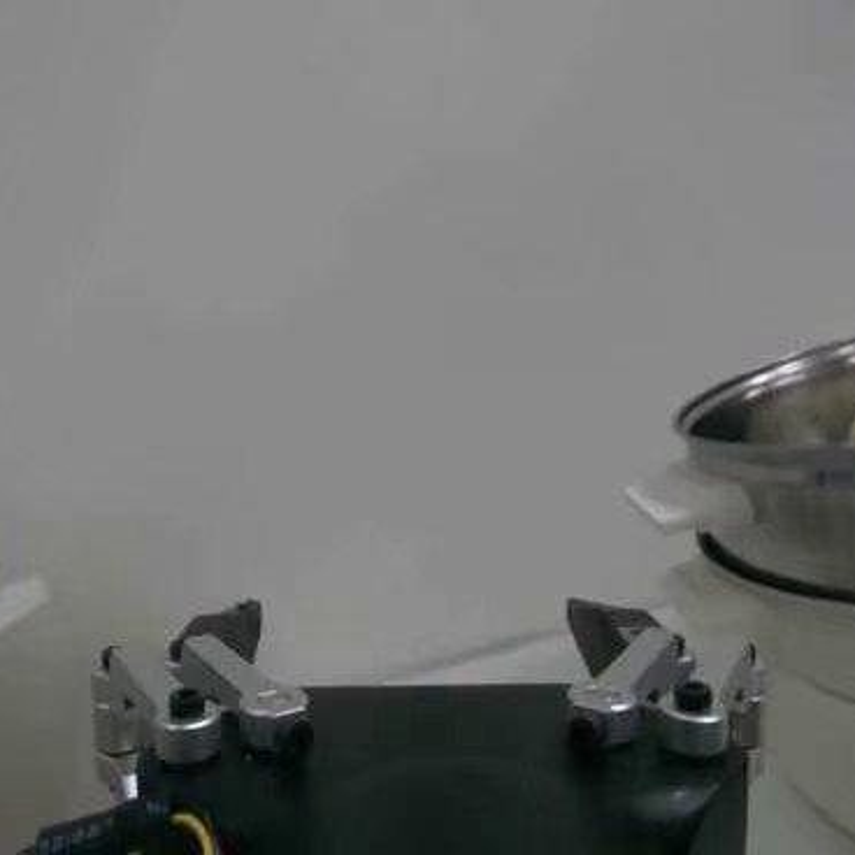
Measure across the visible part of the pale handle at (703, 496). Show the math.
Real size ≈ 6.1 cm
Endpoints: (631, 500), (744, 494)
Size in pixels = √((744 − 631)² + (500 − 494)²) = 113 px
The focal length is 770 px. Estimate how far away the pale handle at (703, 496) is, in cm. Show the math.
Distance = focal length × real size ÷ size in pixels = 770 × 6.1 ÷ 113 = 41.6 cm
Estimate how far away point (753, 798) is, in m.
0.434
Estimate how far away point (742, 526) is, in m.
0.379
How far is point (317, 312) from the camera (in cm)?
71.7
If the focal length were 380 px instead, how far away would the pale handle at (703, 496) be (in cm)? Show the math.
Distance = focal length × real size ÷ size in pixels = 380 × 6.1 ÷ 113 = 20.5 cm
